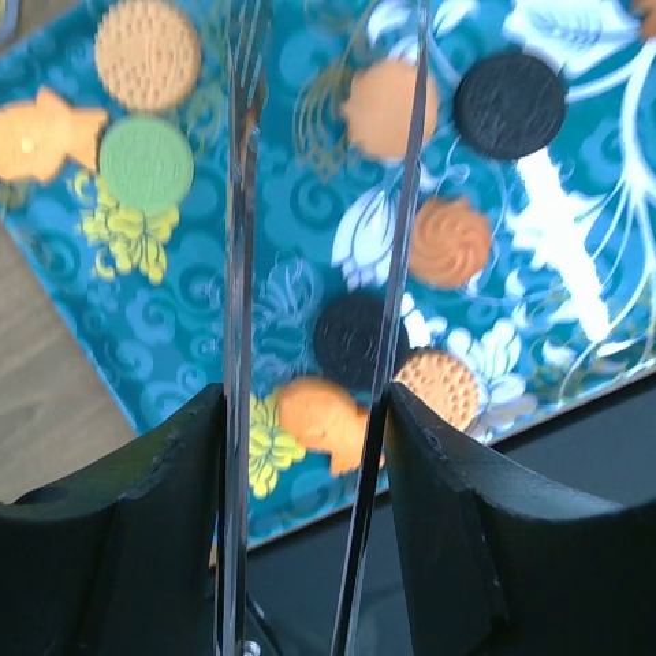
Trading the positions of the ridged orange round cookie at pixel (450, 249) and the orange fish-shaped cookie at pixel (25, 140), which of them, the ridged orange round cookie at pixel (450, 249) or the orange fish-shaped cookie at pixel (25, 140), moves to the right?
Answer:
The orange fish-shaped cookie
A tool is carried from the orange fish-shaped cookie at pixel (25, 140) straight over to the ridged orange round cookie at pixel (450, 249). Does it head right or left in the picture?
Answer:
Right
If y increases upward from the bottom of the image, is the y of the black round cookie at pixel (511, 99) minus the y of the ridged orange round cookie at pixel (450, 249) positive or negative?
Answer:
Positive
